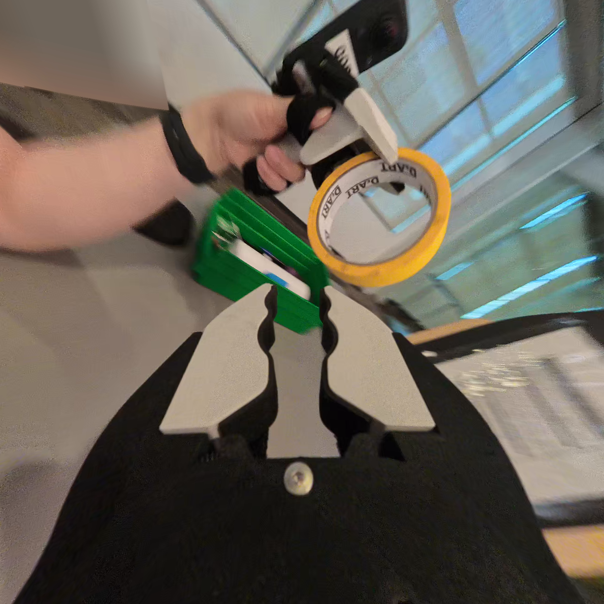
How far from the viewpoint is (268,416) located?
0.074 m

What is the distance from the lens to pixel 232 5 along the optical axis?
6.216 feet

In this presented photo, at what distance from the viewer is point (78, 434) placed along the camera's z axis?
243mm

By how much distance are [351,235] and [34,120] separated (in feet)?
9.642

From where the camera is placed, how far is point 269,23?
6.495 feet

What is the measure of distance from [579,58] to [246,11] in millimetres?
2923

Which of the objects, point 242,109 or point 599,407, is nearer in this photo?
point 242,109

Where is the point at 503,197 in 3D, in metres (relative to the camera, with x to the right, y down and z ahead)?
(2.241, -1.160, 2.818)

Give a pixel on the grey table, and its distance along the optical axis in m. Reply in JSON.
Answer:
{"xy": [98, 327], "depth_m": 0.304}

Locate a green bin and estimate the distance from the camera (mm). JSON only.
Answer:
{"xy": [228, 277], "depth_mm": 438}

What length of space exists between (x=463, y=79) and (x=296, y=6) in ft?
5.309

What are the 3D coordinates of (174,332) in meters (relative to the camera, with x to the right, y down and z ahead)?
(-0.187, 0.044, 0.371)

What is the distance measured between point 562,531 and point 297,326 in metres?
0.469

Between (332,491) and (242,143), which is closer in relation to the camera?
(332,491)

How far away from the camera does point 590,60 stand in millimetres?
2280

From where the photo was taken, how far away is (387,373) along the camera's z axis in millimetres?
78

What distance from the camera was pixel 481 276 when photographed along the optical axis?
4.333 meters

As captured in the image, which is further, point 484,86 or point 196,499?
point 484,86

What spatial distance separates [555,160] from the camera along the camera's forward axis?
2.598 m
